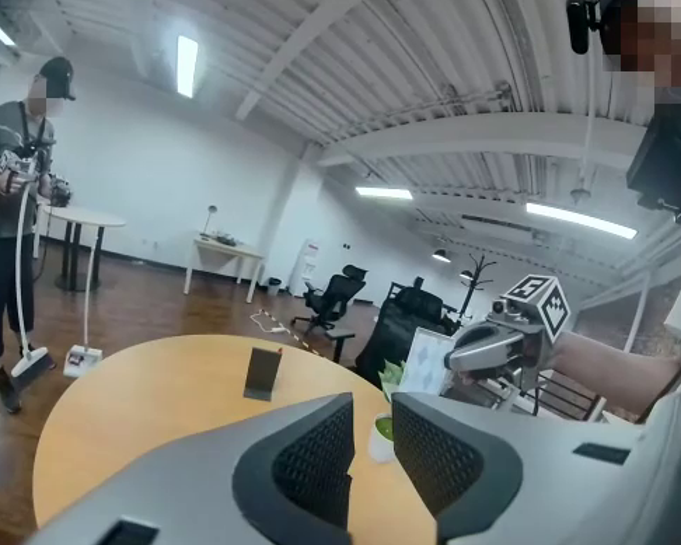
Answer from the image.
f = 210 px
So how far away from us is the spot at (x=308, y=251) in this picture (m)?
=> 4.36
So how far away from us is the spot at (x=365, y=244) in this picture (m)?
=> 5.53
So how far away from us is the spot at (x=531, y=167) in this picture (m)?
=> 1.83
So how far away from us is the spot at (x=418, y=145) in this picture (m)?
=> 2.14
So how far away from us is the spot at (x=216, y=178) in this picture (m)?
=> 3.15
